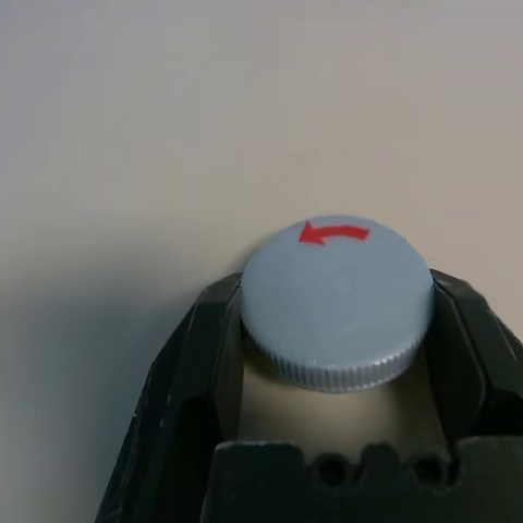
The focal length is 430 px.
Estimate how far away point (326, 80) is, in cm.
17.3
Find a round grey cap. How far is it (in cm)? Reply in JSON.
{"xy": [337, 300], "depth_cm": 10.9}
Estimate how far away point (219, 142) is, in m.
0.162
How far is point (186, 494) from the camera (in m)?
0.074
